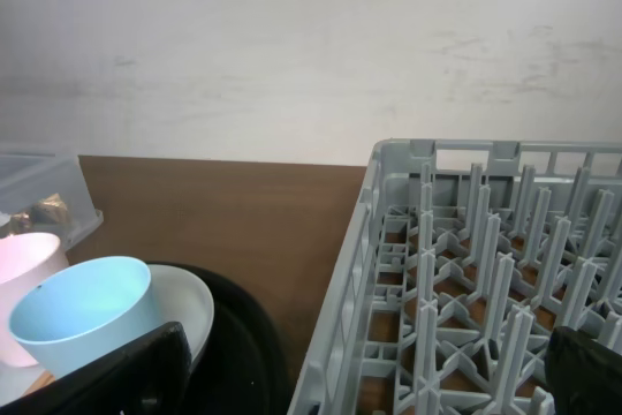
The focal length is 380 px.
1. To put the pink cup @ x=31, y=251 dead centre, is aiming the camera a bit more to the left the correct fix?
yes
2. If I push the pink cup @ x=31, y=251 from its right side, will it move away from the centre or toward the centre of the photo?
away from the centre
